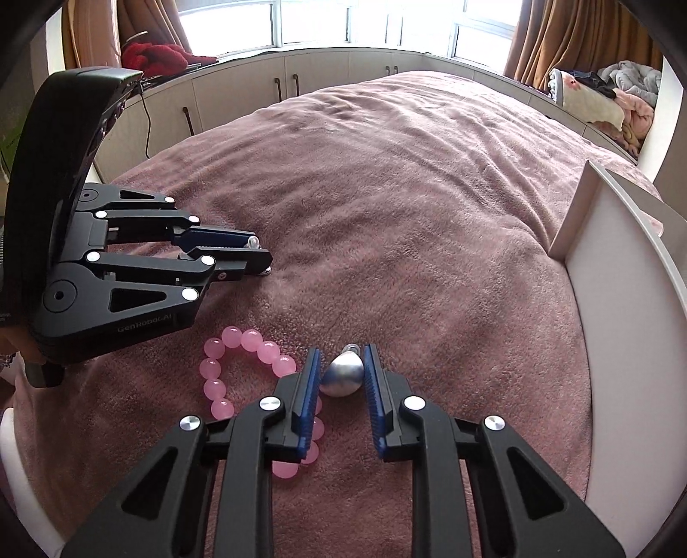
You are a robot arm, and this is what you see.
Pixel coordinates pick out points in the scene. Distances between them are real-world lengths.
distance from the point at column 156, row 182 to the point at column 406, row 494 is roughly 33.7 cm
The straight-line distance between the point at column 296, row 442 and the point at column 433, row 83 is 67.8 cm.
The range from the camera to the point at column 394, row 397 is 8.1 cm.
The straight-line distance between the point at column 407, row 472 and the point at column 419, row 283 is 10.5 cm.
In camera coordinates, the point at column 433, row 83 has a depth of 45.0 cm.
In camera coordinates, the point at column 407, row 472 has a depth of 9.7 cm.
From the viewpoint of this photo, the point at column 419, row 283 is 15.3 cm away.
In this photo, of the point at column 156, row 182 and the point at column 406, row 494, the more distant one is the point at column 156, row 182.
